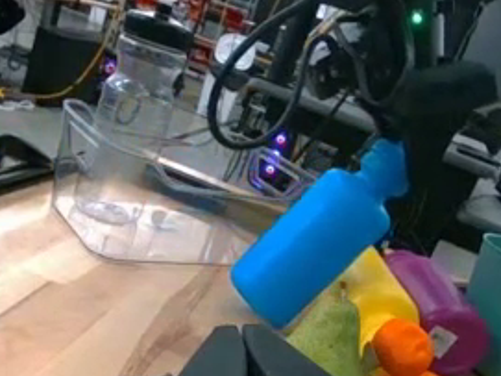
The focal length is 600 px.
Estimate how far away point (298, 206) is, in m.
0.50
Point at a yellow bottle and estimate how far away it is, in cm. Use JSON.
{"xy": [378, 295], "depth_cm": 49.1}
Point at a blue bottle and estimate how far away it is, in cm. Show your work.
Position in the image: (333, 225)
Opposite edges: (249, 305), (404, 157)
Span in pixels = sqrt((404 - 249)^2 + (305 - 157)^2) = 214 px
True span ≈ 17.3 cm
Distance = focal length * true span / span in pixels = 600 * 17.3 / 214 = 48.5 cm
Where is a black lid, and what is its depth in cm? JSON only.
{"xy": [148, 25], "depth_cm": 57.6}
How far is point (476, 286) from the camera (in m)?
0.58
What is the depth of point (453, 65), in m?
0.43
